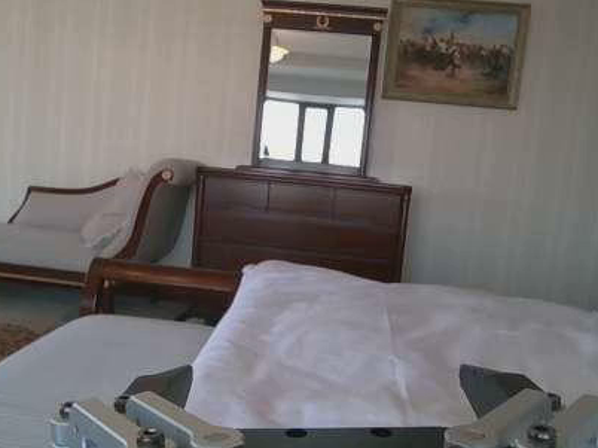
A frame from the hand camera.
The range from the camera to the spot at pixel (325, 221) is 10 feet.
From where the picture was taken, the spot at pixel (551, 194) is about 11 feet away.
The 3D distance between the spot at pixel (551, 194) and the spot at pixel (325, 221) comes to 5 feet.
In this image, the depth of the spot at pixel (195, 285) is roughly 5 feet.
From where the picture was taken, the spot at pixel (177, 189) is about 10 feet away.
A string stretched from the spot at pixel (177, 189) to the spot at pixel (499, 237) would measure 6 feet.
